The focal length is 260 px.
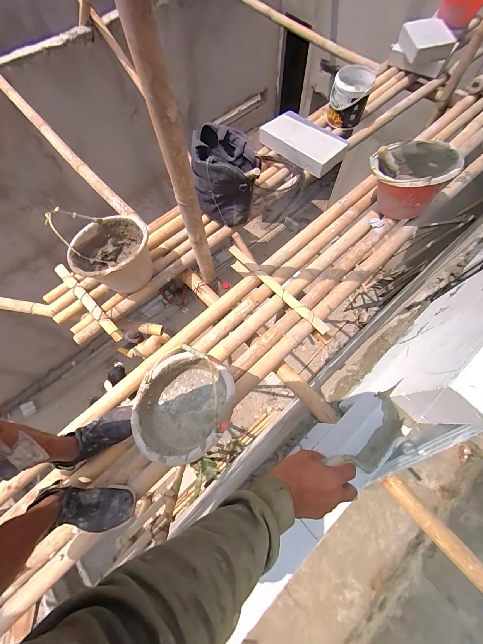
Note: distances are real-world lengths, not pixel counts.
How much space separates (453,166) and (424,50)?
1.111 metres

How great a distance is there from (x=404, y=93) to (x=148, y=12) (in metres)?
1.972

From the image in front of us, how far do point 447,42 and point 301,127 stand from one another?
104.9cm

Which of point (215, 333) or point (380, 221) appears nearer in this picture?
point (215, 333)

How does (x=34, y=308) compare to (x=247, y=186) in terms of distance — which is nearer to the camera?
(x=247, y=186)

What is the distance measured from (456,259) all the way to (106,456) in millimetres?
1651

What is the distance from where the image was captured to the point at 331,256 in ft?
3.608

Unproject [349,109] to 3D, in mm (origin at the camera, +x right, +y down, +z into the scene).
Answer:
(563, -1111, 1363)

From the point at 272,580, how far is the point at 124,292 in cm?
98.2

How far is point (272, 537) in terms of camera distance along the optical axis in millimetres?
327

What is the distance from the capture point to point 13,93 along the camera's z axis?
166.7 centimetres

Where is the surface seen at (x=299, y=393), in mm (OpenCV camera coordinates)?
(210, 259, 943)

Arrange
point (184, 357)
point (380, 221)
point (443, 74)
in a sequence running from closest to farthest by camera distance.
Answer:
point (184, 357)
point (380, 221)
point (443, 74)

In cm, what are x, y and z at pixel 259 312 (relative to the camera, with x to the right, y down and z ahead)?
(6.9, -3.6, 102.0)

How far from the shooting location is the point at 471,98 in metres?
1.524

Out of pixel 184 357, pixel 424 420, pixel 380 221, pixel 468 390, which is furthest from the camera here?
pixel 380 221

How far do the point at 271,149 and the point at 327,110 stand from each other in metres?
0.449

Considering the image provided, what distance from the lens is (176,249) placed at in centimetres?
113.6

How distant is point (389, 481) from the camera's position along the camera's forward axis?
2.665 feet

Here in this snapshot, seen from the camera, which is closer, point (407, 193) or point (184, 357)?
point (184, 357)

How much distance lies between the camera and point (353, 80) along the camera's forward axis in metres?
1.325

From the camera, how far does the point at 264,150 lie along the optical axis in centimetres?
138.7

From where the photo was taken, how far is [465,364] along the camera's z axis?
408mm
